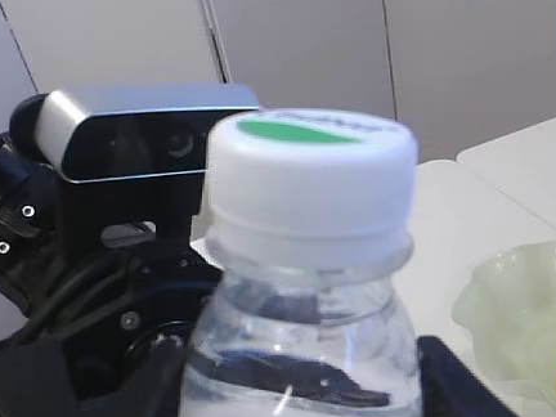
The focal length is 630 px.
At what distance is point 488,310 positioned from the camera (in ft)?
1.978

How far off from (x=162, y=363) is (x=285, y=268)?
2.6 cm

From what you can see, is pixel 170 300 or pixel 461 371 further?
pixel 170 300

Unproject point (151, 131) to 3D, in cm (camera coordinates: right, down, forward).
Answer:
(-4.3, -2.6, 21.9)

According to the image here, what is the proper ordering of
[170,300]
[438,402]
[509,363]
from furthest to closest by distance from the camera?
1. [509,363]
2. [170,300]
3. [438,402]

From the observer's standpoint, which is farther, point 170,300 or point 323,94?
point 323,94

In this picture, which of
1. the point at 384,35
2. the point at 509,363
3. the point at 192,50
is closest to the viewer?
the point at 509,363

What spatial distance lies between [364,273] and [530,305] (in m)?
0.583

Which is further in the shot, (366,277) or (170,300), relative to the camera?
(170,300)

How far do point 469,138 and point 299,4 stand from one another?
24.49 inches

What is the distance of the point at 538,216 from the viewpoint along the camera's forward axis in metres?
0.774

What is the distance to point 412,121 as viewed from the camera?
1740 mm

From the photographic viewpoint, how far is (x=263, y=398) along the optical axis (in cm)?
10.2

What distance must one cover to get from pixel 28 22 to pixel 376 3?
80.9 centimetres

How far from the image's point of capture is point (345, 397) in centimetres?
10.1

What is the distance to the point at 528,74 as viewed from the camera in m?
1.671

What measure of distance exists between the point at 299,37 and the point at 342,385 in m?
1.507

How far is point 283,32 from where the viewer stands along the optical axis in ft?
4.997

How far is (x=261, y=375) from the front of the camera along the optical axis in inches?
4.05

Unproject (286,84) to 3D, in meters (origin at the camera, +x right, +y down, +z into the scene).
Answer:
(0.021, -0.309, 1.577)

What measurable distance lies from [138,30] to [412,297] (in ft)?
3.329

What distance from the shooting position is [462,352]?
2.004 feet

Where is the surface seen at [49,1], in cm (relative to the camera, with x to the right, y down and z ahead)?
(-49.4, -44.7, 141.0)
